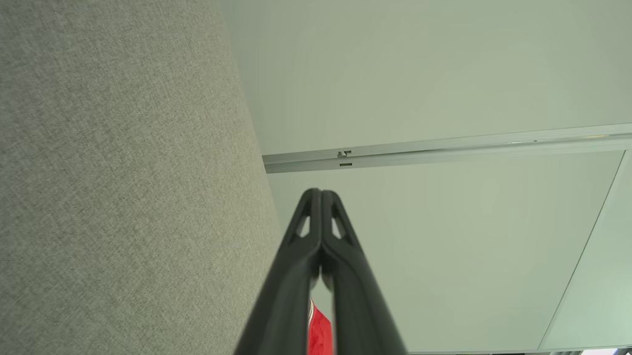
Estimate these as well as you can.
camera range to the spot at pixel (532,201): 32.6 in
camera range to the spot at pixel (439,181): 32.4 in
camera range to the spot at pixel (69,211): 5.4 in
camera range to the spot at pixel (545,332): 43.1 in
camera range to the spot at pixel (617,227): 33.4 in
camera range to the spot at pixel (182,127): 8.9 in
